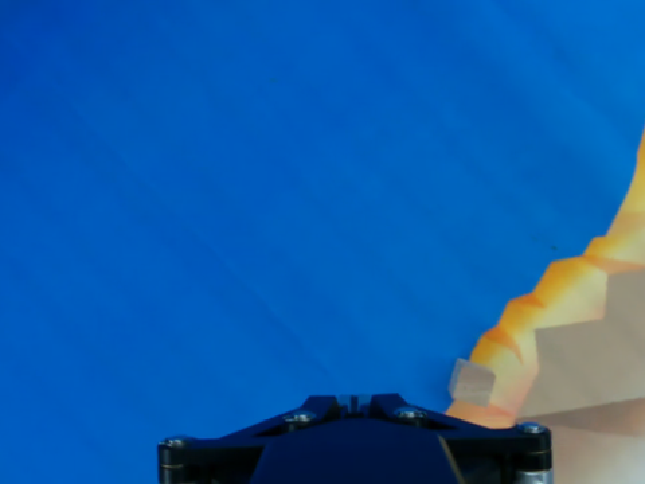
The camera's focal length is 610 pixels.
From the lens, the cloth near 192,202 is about 13.9 inches away.
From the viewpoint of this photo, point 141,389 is 14.2 inches away.
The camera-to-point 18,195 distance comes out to 14.2 inches.
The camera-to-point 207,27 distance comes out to 13.7 inches.
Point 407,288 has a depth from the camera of 13.7 inches.
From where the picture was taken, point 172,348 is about 14.1 inches away.
